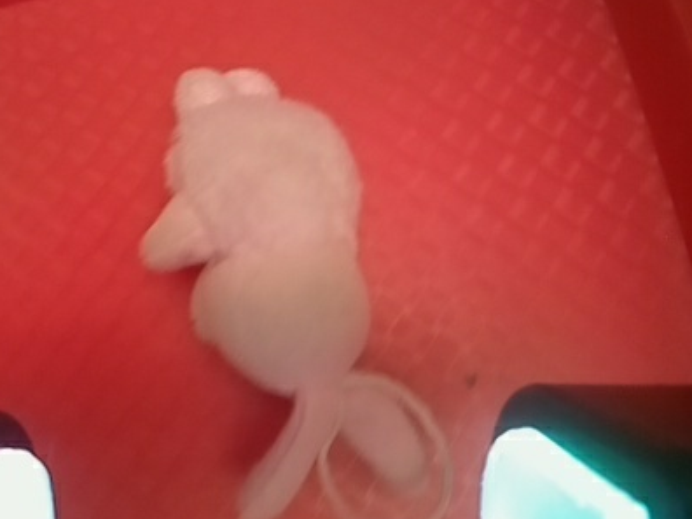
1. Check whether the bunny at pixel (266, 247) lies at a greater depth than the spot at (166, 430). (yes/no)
no
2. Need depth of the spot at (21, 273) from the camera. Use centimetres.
14.3 centimetres
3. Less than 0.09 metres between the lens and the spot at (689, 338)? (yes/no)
no
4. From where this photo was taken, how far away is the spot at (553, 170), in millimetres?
158 millimetres
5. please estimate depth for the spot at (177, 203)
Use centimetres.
11.6 centimetres
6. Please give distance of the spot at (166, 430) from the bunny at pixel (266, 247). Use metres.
0.060 metres
